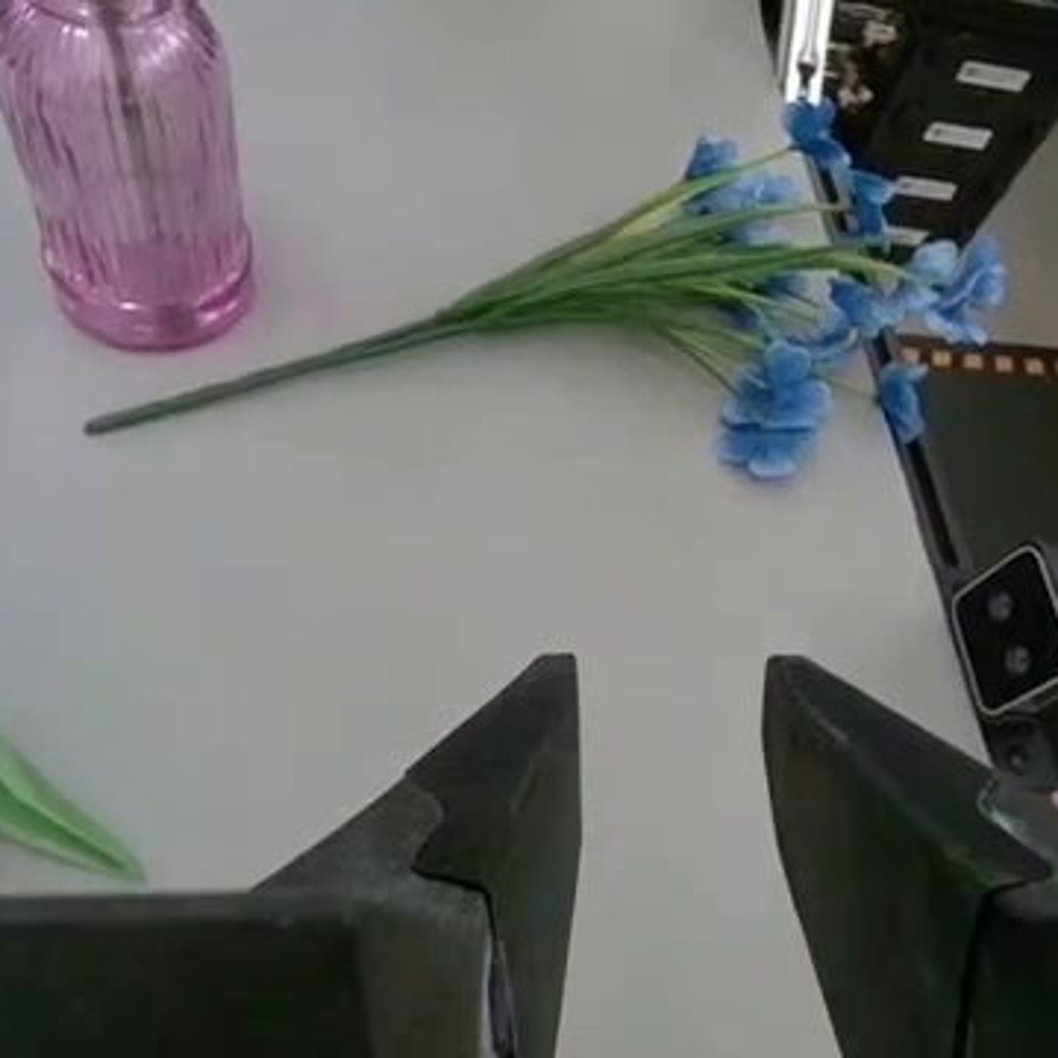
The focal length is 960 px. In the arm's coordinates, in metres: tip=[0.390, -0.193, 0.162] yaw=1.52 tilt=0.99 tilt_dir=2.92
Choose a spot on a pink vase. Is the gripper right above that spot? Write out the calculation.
Pink vase: pixel (110, 69)
Spot straight below the gripper: (469, 977)
Offset right in the image ≈ -0.122 m
Offset up in the image ≈ 0.193 m
Image right, in the arm's axes = (cos(yaw), sin(yaw)) = (cos(1.52), sin(1.52)) = (0.051, 0.999)
Image up, in the arm's axes = (-sin(yaw), cos(yaw)) = (-0.999, 0.051)
Move = offset right × image right + offset up × image up = -0.122 × (0.051, 0.999) + 0.193 × (-0.999, 0.051) = (-0.199, -0.112) m
New position = tip + move = (0.390, -0.193) + (-0.199, -0.112) = (0.191, -0.305) m
Distance to move = √((-0.199)² + (-0.112)²) = 0.228 m
Lined up (within 0.02 m)? 0.228 ≥ 0.02, so no
